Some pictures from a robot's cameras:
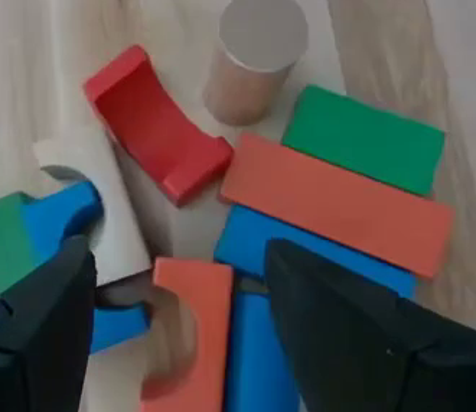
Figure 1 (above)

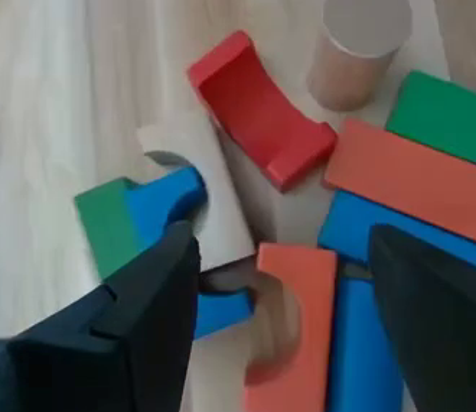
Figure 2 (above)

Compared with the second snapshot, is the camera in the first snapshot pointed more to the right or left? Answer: Right.
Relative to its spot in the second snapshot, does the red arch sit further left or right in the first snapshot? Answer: Left.
